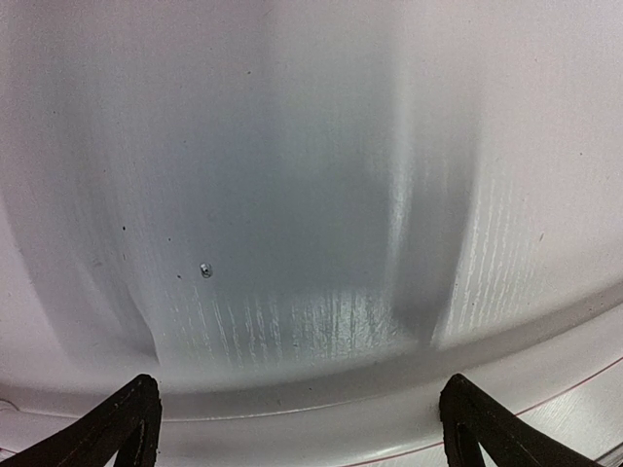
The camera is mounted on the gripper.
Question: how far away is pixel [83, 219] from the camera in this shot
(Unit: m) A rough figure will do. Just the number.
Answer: 0.08

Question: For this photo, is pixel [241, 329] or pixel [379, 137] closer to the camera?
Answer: pixel [379, 137]

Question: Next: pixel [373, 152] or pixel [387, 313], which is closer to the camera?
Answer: pixel [373, 152]

